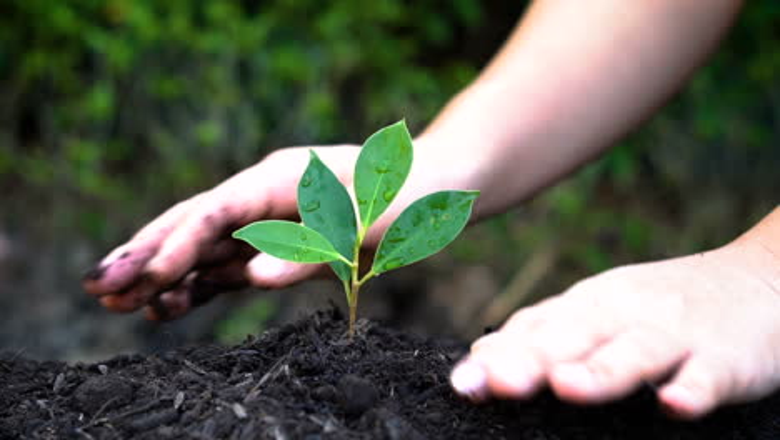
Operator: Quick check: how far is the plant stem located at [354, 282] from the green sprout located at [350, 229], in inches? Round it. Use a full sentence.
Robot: The distance separating the plant stem located at [354, 282] and the green sprout located at [350, 229] is roughly 1 inch.
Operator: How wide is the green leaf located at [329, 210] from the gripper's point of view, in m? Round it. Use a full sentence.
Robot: Width-wise, the green leaf located at [329, 210] comes in at 0.02 metres.
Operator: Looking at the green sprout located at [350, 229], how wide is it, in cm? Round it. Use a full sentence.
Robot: From the image, the width of the green sprout located at [350, 229] is estimated at 11 centimetres.
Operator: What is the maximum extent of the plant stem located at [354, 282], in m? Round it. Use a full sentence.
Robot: The estimate for the length of the plant stem located at [354, 282] is 0.05 metres.
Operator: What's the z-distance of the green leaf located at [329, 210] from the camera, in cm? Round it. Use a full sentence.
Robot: The estimated depth of the green leaf located at [329, 210] from the camera is 58 centimetres.
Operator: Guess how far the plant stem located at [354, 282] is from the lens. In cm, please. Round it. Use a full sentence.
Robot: The plant stem located at [354, 282] has a depth from the camera of 58 centimetres.
